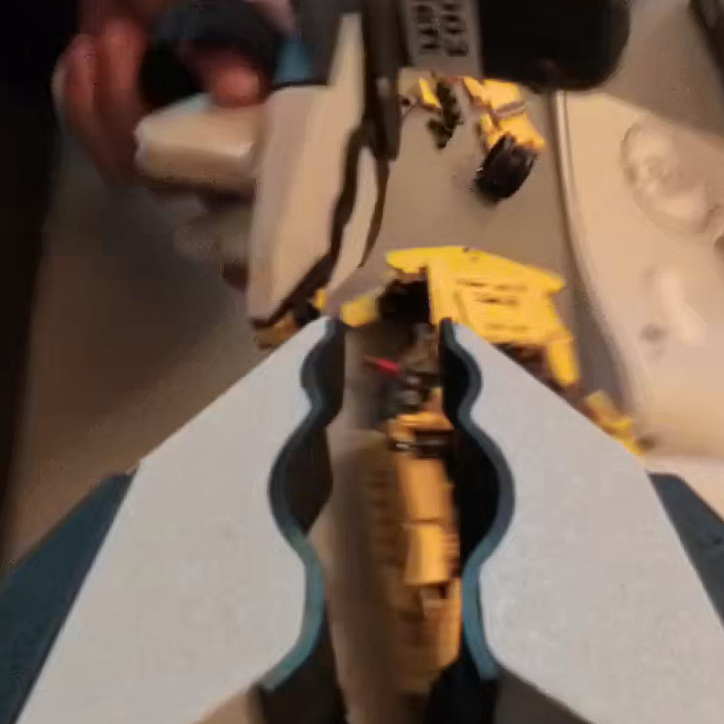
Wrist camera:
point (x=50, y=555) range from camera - 8 cm
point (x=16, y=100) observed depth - 30 cm
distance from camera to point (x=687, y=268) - 46 cm
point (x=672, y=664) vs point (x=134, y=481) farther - Point (x=134, y=481)
